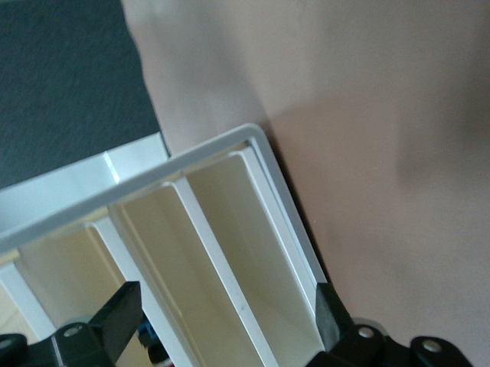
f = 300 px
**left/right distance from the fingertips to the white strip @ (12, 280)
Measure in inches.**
6 in left

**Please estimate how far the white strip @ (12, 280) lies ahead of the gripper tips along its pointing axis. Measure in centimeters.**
4 cm

